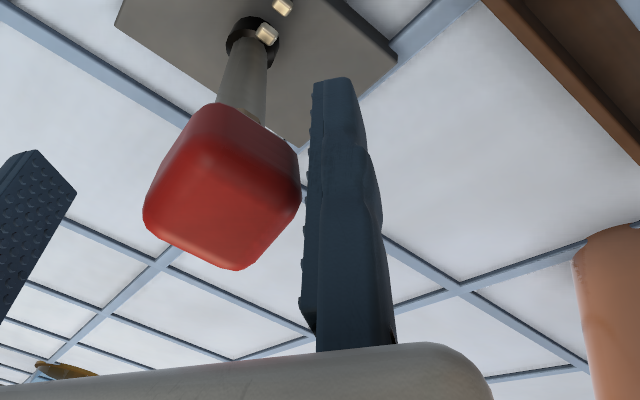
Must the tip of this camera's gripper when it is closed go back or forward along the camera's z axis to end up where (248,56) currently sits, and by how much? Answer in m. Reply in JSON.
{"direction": "forward", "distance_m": 0.065}

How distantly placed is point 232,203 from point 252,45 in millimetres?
139

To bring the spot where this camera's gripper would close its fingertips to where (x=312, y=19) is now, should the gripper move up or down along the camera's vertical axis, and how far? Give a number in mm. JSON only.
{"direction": "up", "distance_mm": 71}

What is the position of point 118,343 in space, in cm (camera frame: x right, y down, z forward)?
(-38.8, 27.6, 83.8)

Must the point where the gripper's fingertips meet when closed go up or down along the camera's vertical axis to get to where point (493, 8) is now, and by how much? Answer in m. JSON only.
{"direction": "up", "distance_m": 0.062}

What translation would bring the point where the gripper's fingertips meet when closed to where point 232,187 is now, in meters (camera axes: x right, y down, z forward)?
(-0.021, 0.024, -0.033)

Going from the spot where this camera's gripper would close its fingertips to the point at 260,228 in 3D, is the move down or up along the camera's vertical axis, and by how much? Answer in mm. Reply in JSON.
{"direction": "down", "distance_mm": 34}

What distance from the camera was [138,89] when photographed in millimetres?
307

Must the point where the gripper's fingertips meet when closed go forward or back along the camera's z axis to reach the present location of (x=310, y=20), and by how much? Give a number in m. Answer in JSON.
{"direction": "forward", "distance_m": 0.102}

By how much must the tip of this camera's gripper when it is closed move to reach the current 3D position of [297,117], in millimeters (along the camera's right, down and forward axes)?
(-15, -28, 157)

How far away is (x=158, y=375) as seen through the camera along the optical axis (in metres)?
0.062

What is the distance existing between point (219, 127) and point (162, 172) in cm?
1.8

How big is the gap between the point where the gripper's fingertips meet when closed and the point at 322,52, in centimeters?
12.9

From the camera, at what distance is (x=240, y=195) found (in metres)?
0.103

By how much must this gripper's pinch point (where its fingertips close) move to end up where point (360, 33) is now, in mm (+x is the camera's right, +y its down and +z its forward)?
(22, -64, 103)

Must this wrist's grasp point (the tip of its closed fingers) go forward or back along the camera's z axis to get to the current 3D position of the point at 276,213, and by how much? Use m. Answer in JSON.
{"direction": "back", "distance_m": 0.027}

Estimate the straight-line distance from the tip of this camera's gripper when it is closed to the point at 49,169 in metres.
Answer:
0.096

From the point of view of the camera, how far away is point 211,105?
11.6 cm

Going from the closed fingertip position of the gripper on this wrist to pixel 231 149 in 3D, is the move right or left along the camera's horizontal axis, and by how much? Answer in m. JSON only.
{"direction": "left", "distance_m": 0.021}
